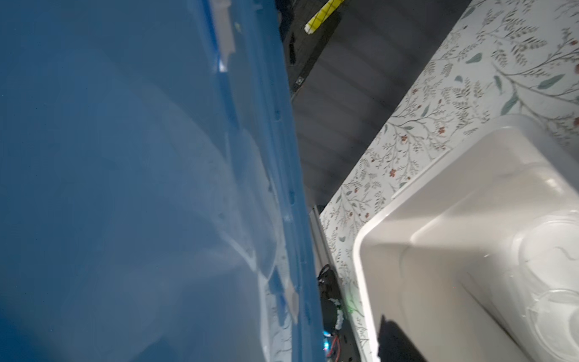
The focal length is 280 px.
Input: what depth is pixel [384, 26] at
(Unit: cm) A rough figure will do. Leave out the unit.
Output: 60
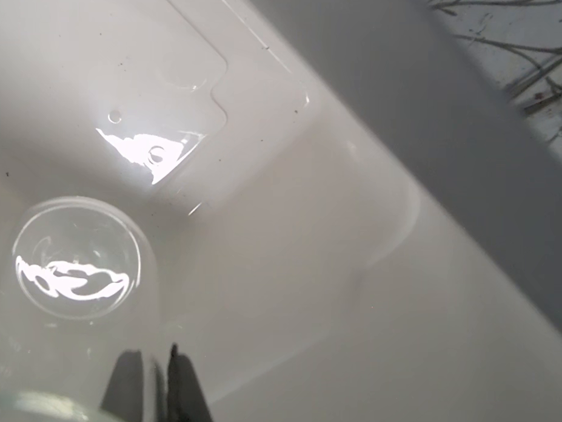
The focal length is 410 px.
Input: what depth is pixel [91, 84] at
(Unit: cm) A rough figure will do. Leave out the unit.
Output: 21
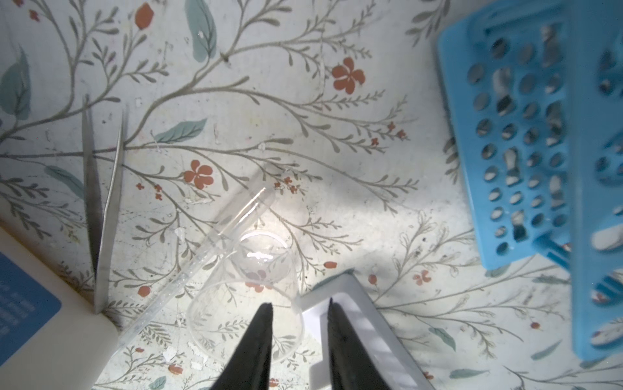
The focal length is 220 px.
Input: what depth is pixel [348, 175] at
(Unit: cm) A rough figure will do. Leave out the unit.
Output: 12
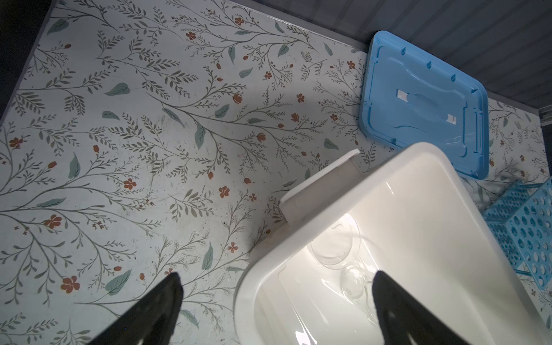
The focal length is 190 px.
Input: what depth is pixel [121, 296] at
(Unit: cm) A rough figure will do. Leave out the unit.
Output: 25
